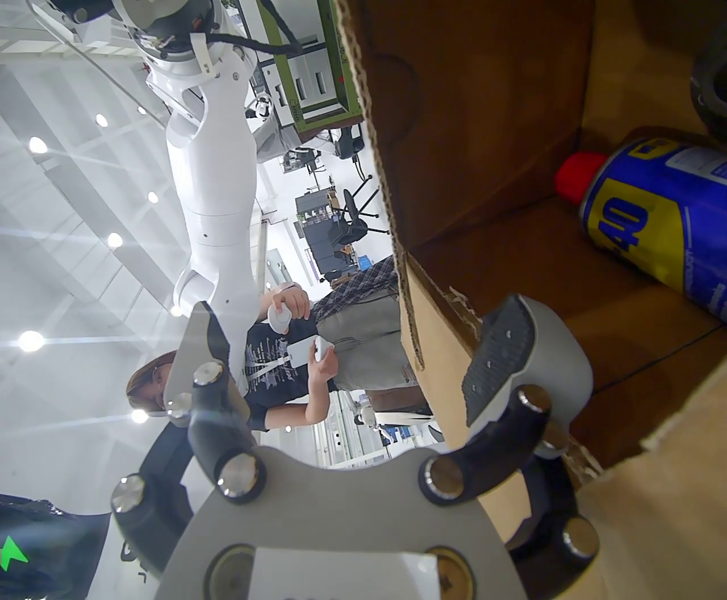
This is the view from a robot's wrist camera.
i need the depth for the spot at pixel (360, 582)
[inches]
1.7 in.
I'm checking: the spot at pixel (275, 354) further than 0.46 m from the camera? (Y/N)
Y.
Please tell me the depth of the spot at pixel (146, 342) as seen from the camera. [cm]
435.6 cm.
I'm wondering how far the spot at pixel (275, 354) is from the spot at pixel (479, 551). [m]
0.890 m.
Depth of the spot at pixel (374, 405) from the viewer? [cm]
139.7 cm.
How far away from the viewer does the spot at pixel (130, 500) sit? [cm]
6.0 cm.
